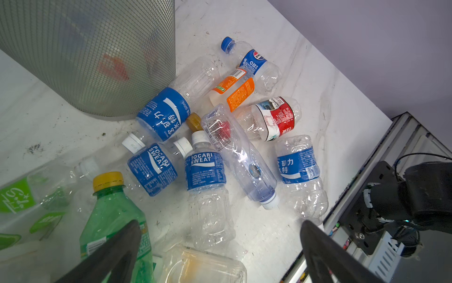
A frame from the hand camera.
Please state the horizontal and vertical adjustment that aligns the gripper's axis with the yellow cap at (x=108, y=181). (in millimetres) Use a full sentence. It's 127 mm to the left and 34 mm down in the gripper's frame.
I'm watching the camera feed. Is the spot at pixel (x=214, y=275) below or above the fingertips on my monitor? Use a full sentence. In the photo, the spot at pixel (x=214, y=275) is below the fingertips.
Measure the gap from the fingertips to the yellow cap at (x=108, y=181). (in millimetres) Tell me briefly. I'd put it at 155 mm.
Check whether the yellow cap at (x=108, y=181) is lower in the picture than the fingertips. No.
